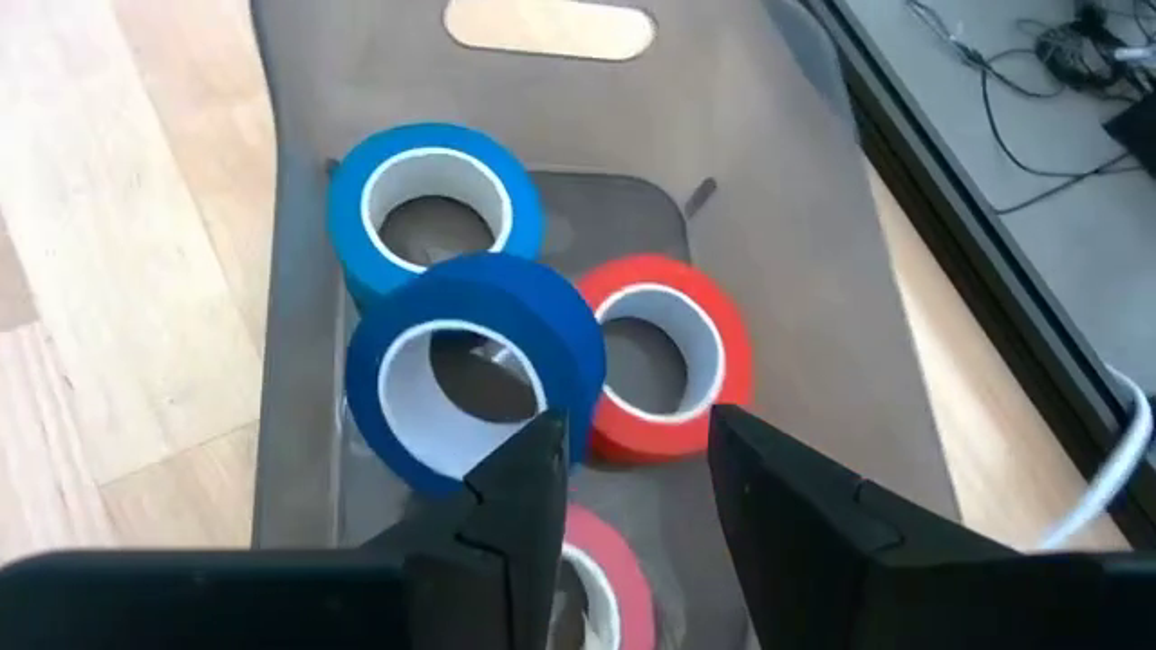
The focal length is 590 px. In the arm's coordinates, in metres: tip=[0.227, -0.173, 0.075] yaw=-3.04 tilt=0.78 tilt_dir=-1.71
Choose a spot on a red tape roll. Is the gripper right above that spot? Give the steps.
Red tape roll: pixel (596, 551)
Spot straight below the gripper: (555, 483)
Offset right in the picture ≈ 0.007 m
Offset up in the picture ≈ -0.021 m
Picture right, in the arm's axes = (cos(yaw), sin(yaw)) = (cos(-3.04), sin(-3.04)) = (-0.995, -0.101)
Picture up, in the arm's axes = (-sin(yaw), cos(yaw)) = (0.101, -0.995)
Move = offset right × picture right + offset up × picture up = 0.007 × (-0.995, -0.101) + (-0.021) × (0.101, -0.995) = (-0.009, 0.020) m
Target = tip + move = (0.227, -0.173) + (-0.009, 0.020) = (0.218, -0.153) m
Length of the move = √((-0.009)² + 0.020²) = 0.022 m
Lined up (within 0.02 m)? 0.022 ≥ 0.02, so no
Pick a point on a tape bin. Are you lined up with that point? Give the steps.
Tape bin: pixel (683, 143)
Spot straight below the gripper: (555, 483)
Offset right in the picture ≈ 0.049 m
Offset up in the picture ≈ 0.134 m
Picture right, in the arm's axes = (cos(yaw), sin(yaw)) = (cos(-3.04), sin(-3.04)) = (-0.995, -0.101)
Picture up, in the arm's axes = (-sin(yaw), cos(yaw)) = (0.101, -0.995)
Move = offset right × picture right + offset up × picture up = 0.049 × (-0.995, -0.101) + 0.134 × (0.101, -0.995) = (-0.035, -0.138) m
Target = tip + move = (0.227, -0.173) + (-0.035, -0.138) = (0.192, -0.311) m
Length of the move = √((-0.035)² + (-0.138)²) = 0.142 m
Lined up (within 0.02 m)? 0.142 ≥ 0.02, so no
